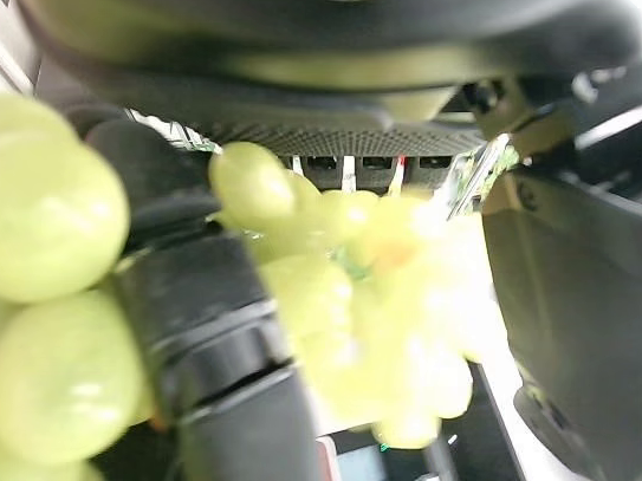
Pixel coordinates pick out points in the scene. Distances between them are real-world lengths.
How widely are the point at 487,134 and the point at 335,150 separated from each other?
3.2cm

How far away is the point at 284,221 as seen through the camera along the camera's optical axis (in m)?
0.08

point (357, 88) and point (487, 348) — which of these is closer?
point (357, 88)

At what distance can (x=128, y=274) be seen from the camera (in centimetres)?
6.9

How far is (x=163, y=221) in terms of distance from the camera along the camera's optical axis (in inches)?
2.71

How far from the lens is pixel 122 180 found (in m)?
0.07

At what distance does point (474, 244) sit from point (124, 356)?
7.8 cm

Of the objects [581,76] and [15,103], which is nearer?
[581,76]

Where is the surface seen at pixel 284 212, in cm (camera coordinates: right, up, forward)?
(-0.8, 0.6, 8.1)

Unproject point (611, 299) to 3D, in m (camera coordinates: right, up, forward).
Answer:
(0.050, -0.010, 0.058)

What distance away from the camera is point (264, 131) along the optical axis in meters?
0.07

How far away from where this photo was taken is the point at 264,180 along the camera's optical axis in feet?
0.25

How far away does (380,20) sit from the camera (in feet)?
0.17

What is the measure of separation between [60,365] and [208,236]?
0.094ft

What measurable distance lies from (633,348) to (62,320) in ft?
0.31

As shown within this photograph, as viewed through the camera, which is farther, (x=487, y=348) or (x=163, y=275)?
(x=487, y=348)

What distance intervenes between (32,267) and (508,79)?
92mm

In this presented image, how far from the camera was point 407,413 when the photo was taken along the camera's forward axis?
0.08 meters

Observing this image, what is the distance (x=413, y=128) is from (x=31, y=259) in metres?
0.08

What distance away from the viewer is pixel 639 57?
0.175 feet

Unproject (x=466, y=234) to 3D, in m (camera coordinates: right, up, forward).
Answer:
(0.038, 0.002, 0.092)
